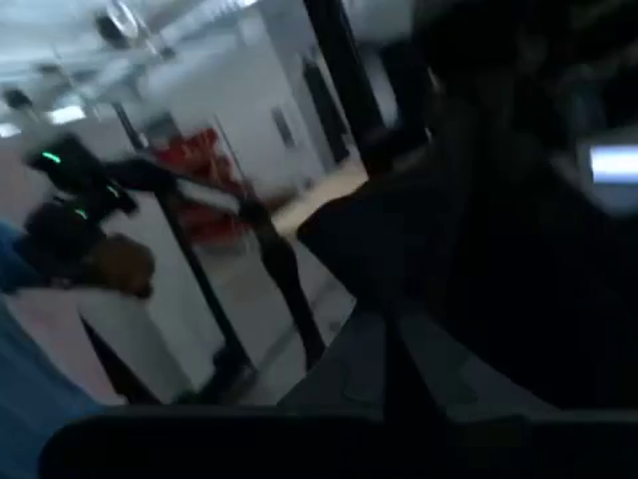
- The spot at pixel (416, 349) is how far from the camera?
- 0.075 m
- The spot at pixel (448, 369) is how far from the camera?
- 0.067 m
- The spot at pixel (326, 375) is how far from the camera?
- 0.066 m
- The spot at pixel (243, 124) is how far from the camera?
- 3.643 m
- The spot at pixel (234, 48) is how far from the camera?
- 3.479 m
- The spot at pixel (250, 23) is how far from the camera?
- 3.399 m
